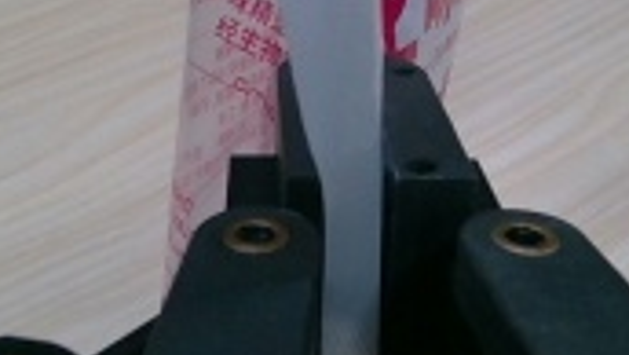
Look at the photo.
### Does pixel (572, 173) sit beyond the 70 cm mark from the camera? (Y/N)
N.

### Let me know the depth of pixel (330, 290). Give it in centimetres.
Roughly 8.5 cm from the viewpoint.

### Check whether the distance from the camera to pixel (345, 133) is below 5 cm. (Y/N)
N.

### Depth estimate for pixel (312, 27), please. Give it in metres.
Close to 0.071 m.

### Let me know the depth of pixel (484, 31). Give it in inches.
I'd say 14.2 in.

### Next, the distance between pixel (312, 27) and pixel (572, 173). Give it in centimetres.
It's about 25.0 cm.

